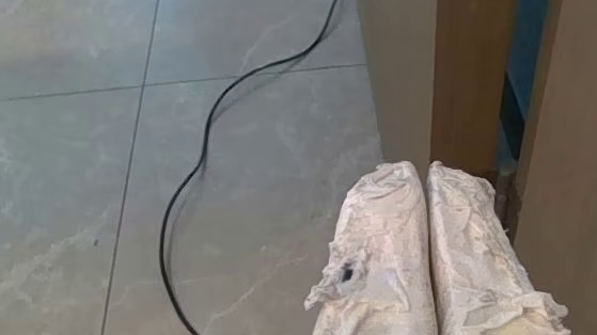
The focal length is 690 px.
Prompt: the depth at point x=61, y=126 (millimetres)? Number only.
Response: 1208

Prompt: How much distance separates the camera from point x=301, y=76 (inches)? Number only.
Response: 49.1

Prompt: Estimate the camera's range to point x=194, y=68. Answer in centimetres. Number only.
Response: 128.9

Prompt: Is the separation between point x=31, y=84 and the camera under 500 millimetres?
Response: No

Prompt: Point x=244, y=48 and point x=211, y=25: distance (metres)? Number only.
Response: 0.108

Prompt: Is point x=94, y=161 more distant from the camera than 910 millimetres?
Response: Yes

